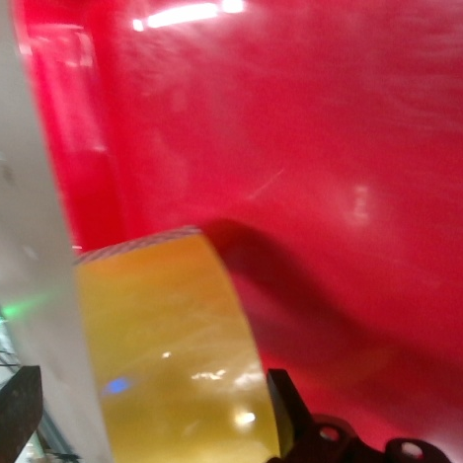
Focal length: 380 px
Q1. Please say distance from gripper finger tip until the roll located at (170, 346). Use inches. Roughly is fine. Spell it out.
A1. two inches

